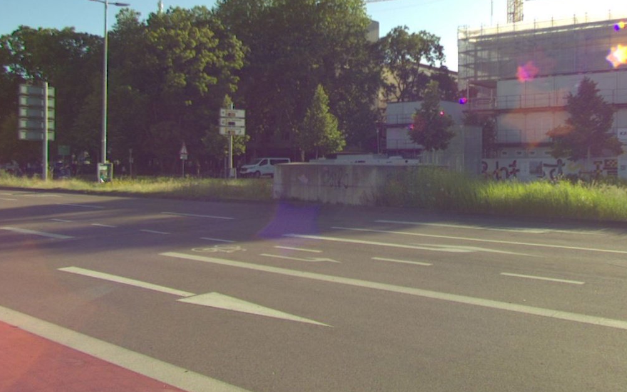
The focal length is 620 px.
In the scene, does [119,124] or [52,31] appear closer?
[119,124]

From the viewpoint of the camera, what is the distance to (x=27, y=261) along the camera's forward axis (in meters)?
9.58

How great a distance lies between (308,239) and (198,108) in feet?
201

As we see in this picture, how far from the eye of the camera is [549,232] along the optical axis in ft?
37.3

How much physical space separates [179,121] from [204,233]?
53.4 m

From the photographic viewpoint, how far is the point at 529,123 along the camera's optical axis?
51075 millimetres

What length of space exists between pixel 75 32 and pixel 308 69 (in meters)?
30.6

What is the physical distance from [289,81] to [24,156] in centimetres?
3124

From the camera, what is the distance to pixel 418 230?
40.3 ft

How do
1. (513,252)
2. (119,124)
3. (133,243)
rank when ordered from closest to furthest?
(513,252), (133,243), (119,124)

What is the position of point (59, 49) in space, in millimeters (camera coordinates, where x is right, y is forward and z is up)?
(-30690, 76195, 17246)

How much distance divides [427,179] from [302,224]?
393cm

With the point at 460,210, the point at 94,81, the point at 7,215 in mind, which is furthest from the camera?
the point at 94,81

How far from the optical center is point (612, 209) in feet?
40.3

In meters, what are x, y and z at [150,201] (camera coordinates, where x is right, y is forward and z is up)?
(-5.52, 21.69, -0.18)

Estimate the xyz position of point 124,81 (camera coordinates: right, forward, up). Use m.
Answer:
(-18.98, 63.20, 11.21)

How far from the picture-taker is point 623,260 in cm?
827

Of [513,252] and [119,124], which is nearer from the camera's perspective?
[513,252]

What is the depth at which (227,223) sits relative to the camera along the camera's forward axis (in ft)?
46.6

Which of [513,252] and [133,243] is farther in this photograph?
[133,243]

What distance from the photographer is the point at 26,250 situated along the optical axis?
1087 cm

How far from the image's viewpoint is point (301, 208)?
17603 millimetres

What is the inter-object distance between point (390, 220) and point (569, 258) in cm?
599
